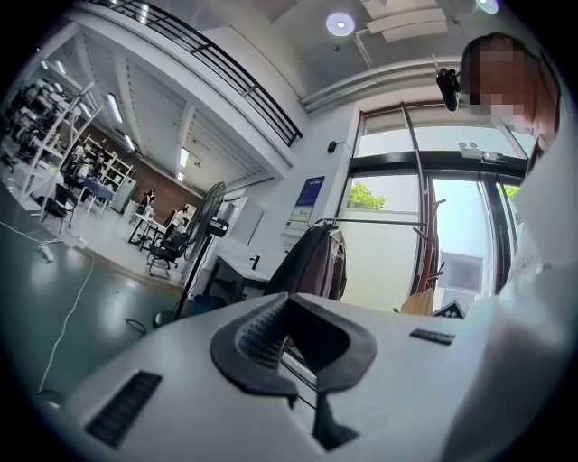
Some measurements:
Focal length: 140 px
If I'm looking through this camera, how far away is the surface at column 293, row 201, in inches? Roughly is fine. 73 in
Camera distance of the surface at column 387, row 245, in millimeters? 1166 mm
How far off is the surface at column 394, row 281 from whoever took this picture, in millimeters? 989 mm
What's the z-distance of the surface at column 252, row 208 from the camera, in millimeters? 2109 mm
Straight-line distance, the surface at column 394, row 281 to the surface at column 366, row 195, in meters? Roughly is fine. 1.08 m
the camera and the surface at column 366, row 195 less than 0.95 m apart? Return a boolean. False
